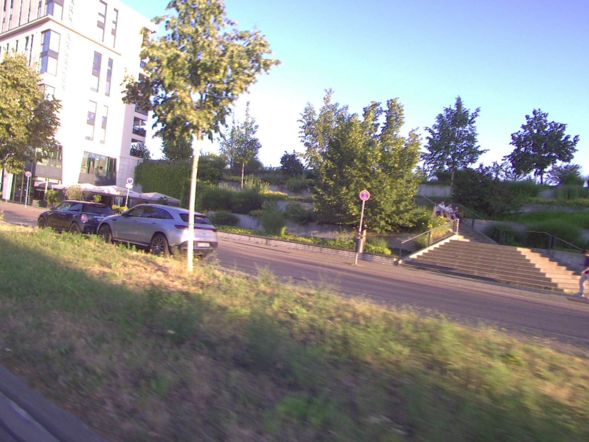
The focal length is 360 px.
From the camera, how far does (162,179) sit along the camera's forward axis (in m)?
45.9

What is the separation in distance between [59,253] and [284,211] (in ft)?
56.7

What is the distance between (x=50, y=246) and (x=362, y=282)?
29.6 feet

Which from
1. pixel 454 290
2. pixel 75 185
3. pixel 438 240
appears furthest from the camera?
pixel 75 185

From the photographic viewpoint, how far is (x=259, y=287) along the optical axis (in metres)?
7.37

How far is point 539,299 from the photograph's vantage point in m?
12.1

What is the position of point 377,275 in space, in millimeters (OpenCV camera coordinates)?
(3129, 1980, 13708)

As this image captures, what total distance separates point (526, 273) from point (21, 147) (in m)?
20.4

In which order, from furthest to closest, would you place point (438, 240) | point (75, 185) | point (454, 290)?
point (75, 185) > point (438, 240) > point (454, 290)

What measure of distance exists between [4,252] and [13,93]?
847cm

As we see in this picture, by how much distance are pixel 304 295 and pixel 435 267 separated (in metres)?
11.5

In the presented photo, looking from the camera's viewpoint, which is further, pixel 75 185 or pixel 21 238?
pixel 75 185

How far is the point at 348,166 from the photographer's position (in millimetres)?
18212

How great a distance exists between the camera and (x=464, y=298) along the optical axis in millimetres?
10546

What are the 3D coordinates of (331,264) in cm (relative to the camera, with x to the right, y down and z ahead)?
(161, 181, 1563)

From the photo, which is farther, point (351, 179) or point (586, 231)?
point (586, 231)

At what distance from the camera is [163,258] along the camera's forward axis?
388 inches

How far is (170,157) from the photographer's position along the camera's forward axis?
48811 millimetres

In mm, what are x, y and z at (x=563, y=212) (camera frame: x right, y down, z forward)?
(16379, -503, 22245)

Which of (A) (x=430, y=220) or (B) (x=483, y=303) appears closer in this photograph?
(B) (x=483, y=303)

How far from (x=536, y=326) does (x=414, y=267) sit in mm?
8956

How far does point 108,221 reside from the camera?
40.9ft

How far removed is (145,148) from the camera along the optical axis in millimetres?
68326
